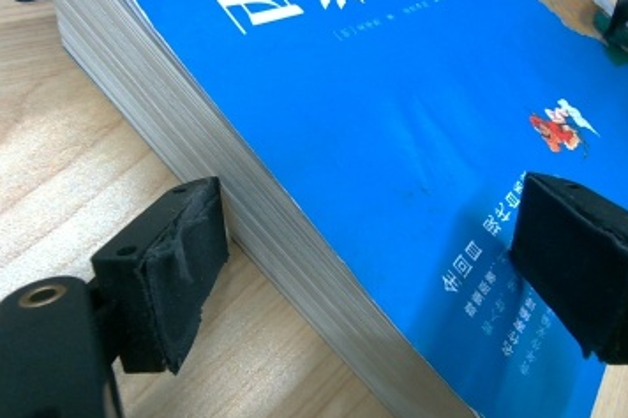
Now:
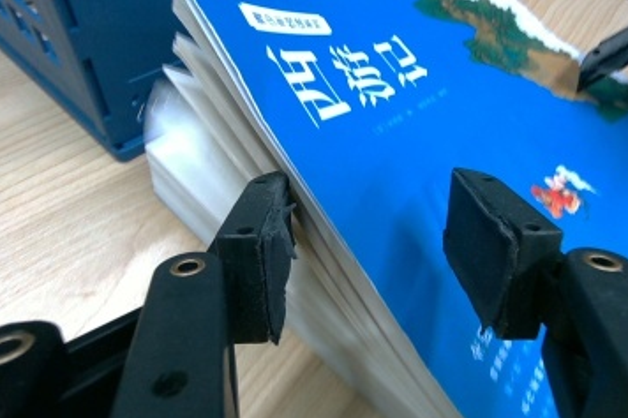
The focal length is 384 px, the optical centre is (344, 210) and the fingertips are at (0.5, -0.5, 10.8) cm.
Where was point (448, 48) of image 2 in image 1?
out of view
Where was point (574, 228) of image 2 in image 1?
[573, 165]
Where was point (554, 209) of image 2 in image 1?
[552, 141]
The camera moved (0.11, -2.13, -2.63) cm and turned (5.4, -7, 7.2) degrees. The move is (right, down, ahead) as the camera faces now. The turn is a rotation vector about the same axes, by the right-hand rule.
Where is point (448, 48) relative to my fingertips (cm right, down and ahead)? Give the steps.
Same point in image 1: out of view, so can't triangulate
Depth by eye: about 19.1 cm
Right of the camera = (x - centre x) * depth / focal length = (448 - 344) * 19.1 / 384 = 5.2 cm
Down from the camera = (y - centre y) * depth / focal length = (48 - 210) * 19.1 / 384 = -8.1 cm
From the fingertips = (right, down, depth) - fingertips = (5.2, -8.1, 19.1) - (0.5, -0.5, 10.8) = (4.7, -7.6, 8.3) cm
Between the fingers? no
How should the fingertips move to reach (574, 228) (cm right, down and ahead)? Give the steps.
Same point in image 1: (573, 165)
Lens distortion: small
Corrected for the turn = (573, 165) rotated by (-5.4, 7, -7.2) degrees = (633, 166)
Parallax in y = 166 - 228 = -62 px
Pixels from centre = 166 - 210 = -44 px
Depth = (focal length * move down - pixels from centre * move ahead) / parallax = (384 * (-2.13) - (-44) * (-2.63)) / (-62) = (-817.92 - 115.72) / (-62) = -933.64 / (-62) = 15.1 cm
Right of the camera = (x - centre x) * depth / focal length = (574 - 344) * 15.1 / 384 = 9.0 cm
Down from the camera = (y - centre y) * depth / focal length = (228 - 210) * 15.1 / 384 = 0.7 cm
From the fingertips = (right, down, depth) - fingertips = (9.0, 0.7, 15.1) - (0.5, -0.5, 10.8) = (8.5, 1.2, 4.3) cm
Between the fingers? no
